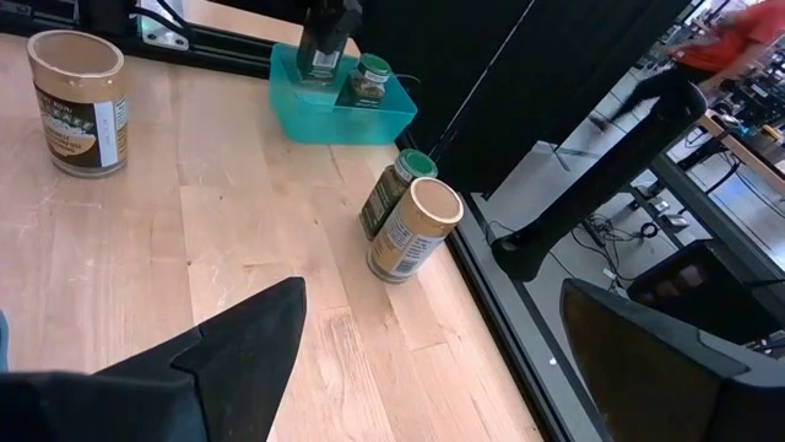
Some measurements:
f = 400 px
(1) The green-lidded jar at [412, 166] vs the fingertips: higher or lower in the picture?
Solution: higher
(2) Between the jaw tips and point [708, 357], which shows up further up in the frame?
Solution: the jaw tips
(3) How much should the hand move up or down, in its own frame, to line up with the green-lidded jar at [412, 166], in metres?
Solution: 0.033 metres down
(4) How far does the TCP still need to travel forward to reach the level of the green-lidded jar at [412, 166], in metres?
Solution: 0.306 metres
